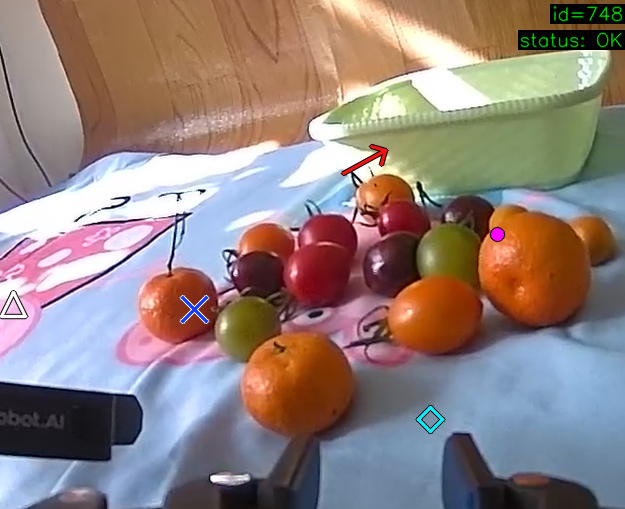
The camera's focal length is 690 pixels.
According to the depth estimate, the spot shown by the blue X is 29.6 centimetres from the camera.
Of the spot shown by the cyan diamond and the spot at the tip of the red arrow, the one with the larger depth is the spot at the tip of the red arrow.
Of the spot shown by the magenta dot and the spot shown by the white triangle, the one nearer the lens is the spot shown by the magenta dot.
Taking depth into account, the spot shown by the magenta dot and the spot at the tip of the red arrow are 13.7 centimetres apart.
